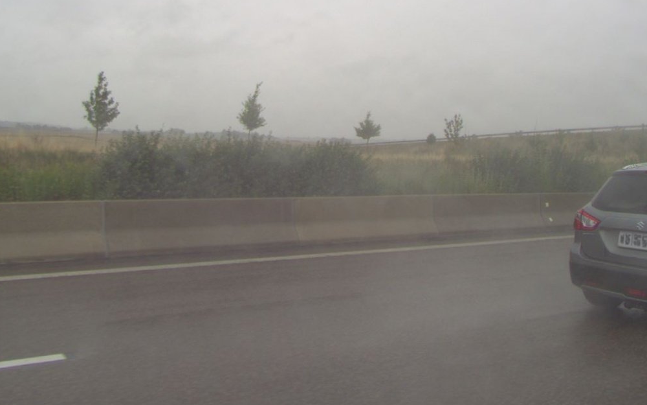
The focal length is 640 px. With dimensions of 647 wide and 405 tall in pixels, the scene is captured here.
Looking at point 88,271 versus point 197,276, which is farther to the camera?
point 197,276

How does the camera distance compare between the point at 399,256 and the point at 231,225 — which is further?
the point at 231,225

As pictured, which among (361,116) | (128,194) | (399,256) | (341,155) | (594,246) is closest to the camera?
(594,246)

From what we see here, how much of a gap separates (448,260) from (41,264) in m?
6.28

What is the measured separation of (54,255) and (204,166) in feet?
9.73

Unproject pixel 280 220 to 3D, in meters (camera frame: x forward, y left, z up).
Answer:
(11.71, 0.81, -0.32)

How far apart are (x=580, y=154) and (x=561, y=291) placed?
959mm

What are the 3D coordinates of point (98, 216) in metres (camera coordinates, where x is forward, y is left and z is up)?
(9.73, 3.53, -0.21)

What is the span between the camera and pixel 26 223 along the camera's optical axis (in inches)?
357

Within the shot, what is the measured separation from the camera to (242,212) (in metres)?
11.2

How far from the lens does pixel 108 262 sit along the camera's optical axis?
850cm

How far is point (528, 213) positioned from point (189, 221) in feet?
22.2

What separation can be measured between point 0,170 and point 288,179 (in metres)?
5.11

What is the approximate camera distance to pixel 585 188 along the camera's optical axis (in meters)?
4.84

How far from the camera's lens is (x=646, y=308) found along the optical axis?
460 cm

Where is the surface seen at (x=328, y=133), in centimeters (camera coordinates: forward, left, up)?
(1279, -8, 134)

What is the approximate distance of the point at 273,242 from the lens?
1149cm

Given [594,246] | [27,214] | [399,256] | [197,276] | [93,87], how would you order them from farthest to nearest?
[93,87] > [197,276] > [27,214] > [399,256] > [594,246]

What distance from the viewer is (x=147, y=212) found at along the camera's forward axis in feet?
33.6

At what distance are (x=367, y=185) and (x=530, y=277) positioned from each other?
8199 mm

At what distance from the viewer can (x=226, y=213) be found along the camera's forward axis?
1096 cm

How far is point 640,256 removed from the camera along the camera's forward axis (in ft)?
15.2

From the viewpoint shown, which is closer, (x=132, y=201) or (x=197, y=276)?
(x=132, y=201)
